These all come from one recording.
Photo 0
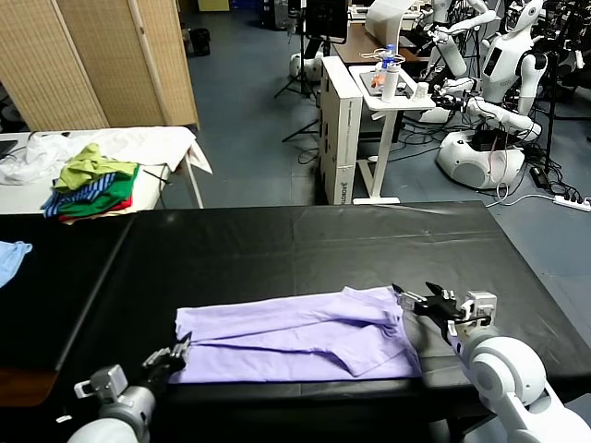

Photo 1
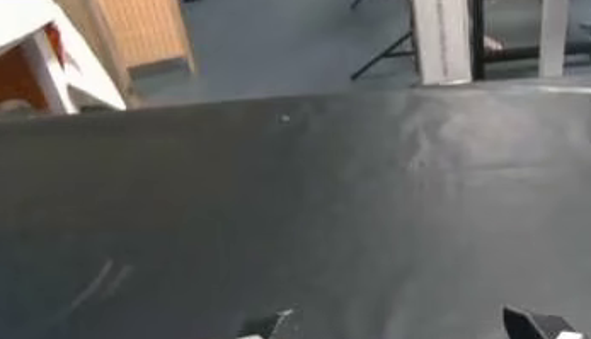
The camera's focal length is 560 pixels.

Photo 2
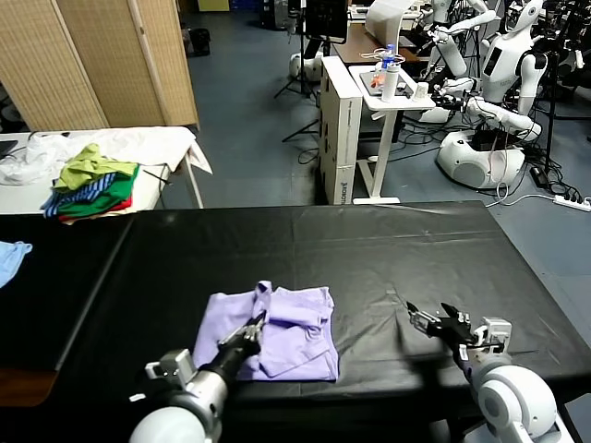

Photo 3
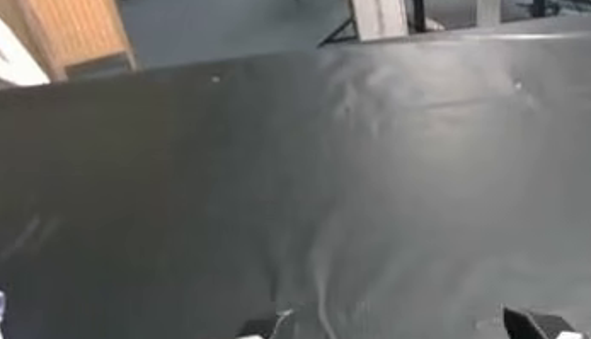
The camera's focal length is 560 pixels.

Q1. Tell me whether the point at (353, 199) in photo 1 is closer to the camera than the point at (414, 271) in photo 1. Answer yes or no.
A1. No

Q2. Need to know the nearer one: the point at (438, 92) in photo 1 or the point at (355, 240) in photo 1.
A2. The point at (355, 240) in photo 1

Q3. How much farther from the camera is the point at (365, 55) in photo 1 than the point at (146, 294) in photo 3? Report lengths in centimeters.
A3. 232.2 cm

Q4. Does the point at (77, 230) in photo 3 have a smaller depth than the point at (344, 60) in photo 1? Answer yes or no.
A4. Yes

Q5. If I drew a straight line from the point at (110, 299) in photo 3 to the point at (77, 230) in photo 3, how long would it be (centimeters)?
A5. ~8.4 cm

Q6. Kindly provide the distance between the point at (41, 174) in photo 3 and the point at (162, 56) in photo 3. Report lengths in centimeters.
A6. ~252.5 cm

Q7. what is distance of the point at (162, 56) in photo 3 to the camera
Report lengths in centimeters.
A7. ~290.8 cm

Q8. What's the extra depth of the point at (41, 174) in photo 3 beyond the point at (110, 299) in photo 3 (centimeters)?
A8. ~13.9 cm

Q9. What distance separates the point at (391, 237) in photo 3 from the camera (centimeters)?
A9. ~33.5 cm

